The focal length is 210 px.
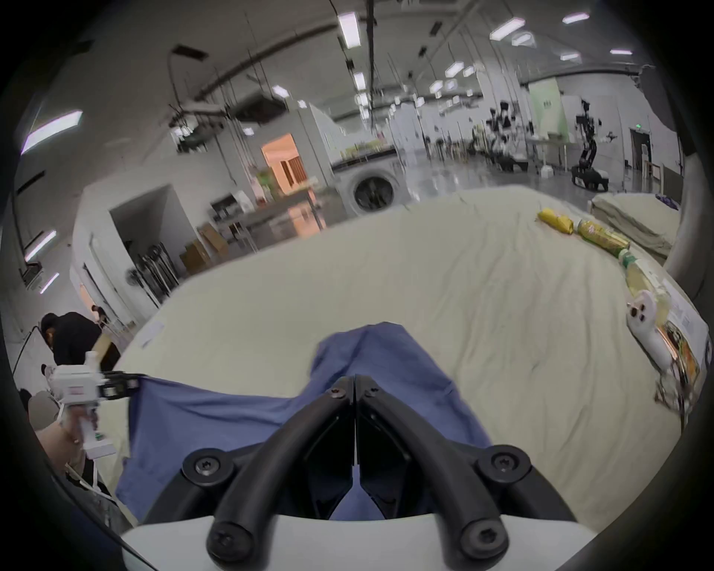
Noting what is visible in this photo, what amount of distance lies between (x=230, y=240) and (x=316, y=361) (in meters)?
6.334

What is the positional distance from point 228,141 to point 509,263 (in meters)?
7.380

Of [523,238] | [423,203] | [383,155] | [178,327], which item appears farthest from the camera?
[383,155]

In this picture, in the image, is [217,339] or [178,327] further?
[178,327]

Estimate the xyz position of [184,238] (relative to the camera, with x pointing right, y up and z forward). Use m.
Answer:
(-4.554, 1.262, 4.263)

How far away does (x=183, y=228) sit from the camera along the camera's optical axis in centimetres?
411.1

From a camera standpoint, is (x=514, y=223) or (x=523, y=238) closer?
(x=523, y=238)

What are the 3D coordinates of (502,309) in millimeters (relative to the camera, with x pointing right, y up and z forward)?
(222, -36, 272)

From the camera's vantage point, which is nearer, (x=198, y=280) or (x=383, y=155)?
(x=198, y=280)

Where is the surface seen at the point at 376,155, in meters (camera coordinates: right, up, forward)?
(0.164, 1.096, 1.551)

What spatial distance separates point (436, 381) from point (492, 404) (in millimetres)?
73

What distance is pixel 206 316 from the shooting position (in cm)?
56.5

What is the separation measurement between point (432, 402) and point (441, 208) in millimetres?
660

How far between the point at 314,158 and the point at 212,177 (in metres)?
3.193

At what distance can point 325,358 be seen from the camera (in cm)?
28.9

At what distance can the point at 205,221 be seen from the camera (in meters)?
4.565

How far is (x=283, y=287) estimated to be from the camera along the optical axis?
54.4cm

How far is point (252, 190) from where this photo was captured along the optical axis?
5.547 m

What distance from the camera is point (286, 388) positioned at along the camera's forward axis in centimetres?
28.1

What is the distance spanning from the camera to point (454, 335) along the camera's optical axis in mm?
269

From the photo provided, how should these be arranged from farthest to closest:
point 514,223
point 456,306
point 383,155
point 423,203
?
1. point 383,155
2. point 423,203
3. point 514,223
4. point 456,306

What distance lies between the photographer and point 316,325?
0.379 metres

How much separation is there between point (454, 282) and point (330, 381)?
265 millimetres
